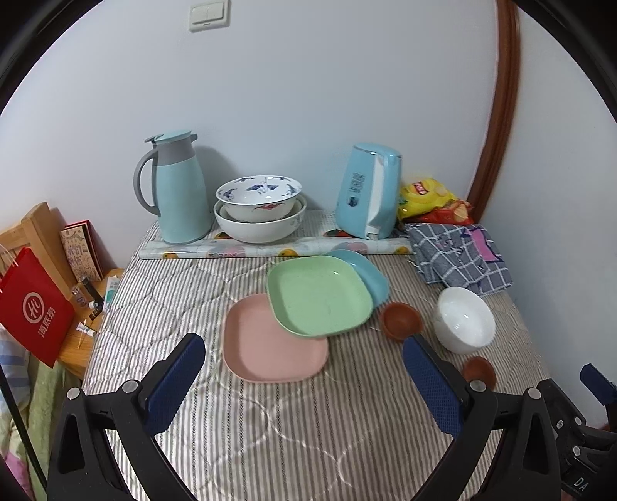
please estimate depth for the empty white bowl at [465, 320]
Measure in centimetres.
Its depth is about 35.1 cm.
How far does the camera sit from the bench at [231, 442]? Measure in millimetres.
I'd say 224 mm.
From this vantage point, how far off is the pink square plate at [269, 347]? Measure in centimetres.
The pink square plate at [269, 347] sits about 32.8 cm away.
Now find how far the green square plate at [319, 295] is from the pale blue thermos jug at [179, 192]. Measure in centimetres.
The distance is about 34.1 cm.
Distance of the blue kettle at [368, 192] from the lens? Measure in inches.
About 18.0 in.
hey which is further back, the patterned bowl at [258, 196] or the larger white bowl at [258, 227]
It would be the patterned bowl.
